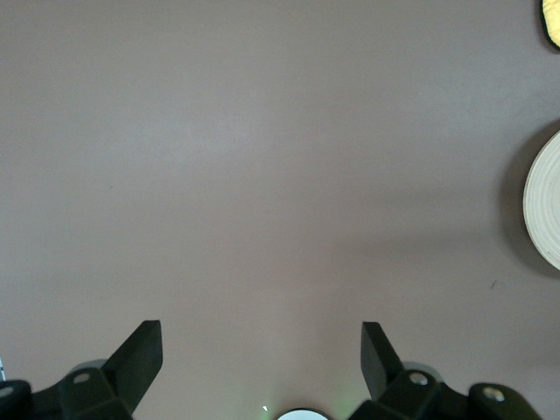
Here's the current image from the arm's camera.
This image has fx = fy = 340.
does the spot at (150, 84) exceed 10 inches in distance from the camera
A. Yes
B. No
A
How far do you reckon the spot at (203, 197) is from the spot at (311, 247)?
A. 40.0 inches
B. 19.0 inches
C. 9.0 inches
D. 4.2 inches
C
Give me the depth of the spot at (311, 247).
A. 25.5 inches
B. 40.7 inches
A
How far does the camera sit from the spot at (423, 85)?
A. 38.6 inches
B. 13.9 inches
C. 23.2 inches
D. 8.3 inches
C
